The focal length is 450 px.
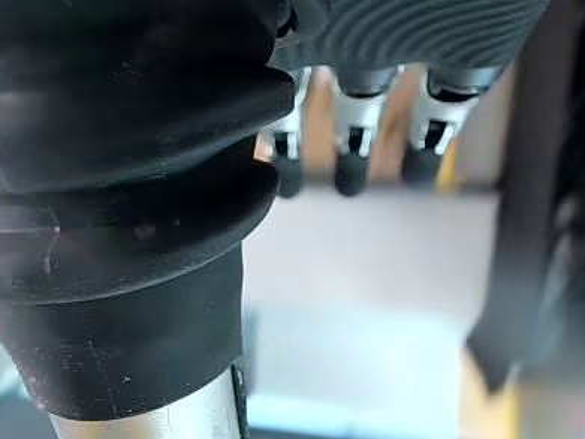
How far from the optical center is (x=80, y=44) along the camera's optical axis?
53 millimetres

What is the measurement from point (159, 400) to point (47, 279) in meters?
0.037

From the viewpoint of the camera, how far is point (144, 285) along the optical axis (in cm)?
7.0

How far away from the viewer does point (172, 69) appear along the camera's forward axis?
0.197ft

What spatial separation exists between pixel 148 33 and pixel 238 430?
8.5cm

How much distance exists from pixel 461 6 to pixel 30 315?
0.091 m

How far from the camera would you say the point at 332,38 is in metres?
0.086

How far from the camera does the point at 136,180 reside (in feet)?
0.231

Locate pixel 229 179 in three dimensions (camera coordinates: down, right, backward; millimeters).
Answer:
(-7, -11, -79)

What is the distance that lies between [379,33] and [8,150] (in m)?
0.064

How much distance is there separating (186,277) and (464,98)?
4.00 inches

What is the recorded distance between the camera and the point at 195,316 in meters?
0.084

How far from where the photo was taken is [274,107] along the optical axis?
6.9 cm

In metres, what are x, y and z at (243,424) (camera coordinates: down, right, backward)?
(0.049, -0.012, -0.104)

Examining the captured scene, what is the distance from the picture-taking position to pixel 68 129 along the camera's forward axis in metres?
0.056

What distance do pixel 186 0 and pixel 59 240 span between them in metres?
0.038

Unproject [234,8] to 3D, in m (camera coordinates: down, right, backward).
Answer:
(-0.027, -0.007, -0.059)

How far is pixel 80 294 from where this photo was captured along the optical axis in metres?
0.067
